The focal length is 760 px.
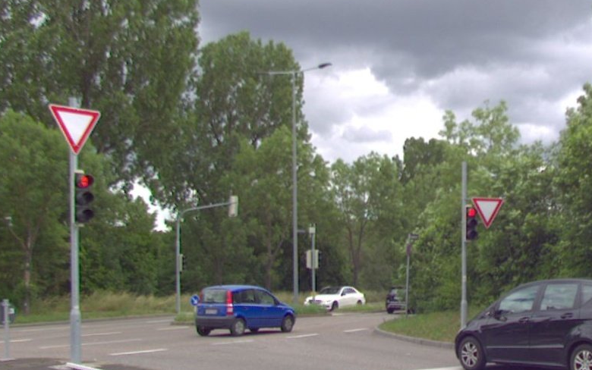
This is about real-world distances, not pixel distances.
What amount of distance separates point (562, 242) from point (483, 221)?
3287 mm

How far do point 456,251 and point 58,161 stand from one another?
75.8 feet

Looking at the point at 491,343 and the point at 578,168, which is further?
the point at 578,168

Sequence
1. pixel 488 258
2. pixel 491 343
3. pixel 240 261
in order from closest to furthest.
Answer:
pixel 491 343, pixel 488 258, pixel 240 261

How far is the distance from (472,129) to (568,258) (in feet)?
20.8

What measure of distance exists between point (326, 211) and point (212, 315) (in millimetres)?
28341

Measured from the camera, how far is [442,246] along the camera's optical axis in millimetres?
23894

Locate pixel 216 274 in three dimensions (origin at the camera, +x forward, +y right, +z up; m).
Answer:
(66.37, -6.60, -7.49)

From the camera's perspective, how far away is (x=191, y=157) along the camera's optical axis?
69225 millimetres

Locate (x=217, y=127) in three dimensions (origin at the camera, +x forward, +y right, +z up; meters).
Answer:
(77.63, -7.38, 5.35)

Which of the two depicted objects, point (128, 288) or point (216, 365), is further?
point (128, 288)

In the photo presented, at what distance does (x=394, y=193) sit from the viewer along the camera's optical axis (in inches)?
2347

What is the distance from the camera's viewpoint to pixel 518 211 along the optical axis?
65.8 feet

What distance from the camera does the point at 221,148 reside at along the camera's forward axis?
6630 centimetres

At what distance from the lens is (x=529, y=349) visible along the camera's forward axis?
453 inches

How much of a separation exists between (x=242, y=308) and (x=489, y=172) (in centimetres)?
835

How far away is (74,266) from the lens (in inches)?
2103

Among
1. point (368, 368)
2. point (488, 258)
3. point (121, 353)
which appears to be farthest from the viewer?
point (488, 258)

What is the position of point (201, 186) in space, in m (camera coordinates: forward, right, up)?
(67.25, -7.79, -0.24)

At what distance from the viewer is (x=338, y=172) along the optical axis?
61431mm

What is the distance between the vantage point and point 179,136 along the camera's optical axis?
58.7 metres

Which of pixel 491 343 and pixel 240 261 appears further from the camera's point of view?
pixel 240 261

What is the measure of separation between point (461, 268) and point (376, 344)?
3.88 meters
